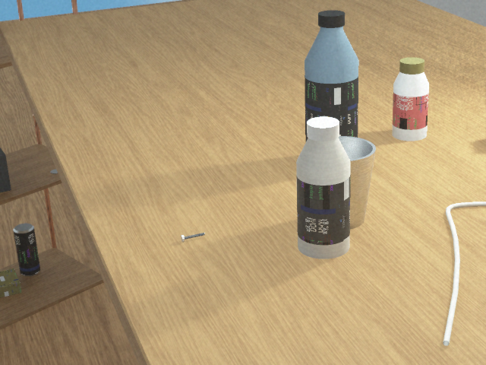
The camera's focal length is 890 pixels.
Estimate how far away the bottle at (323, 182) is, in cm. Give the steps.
True span ≈ 13.5 cm
Opposite edges: (323, 117), (323, 258)
Span in pixels = 258 - 117 = 141 px
Distance = focal length × true span / span in pixels = 890 × 13.5 / 141 = 85.2 cm
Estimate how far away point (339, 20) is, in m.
0.990
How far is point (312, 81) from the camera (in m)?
1.010
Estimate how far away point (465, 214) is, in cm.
92.8
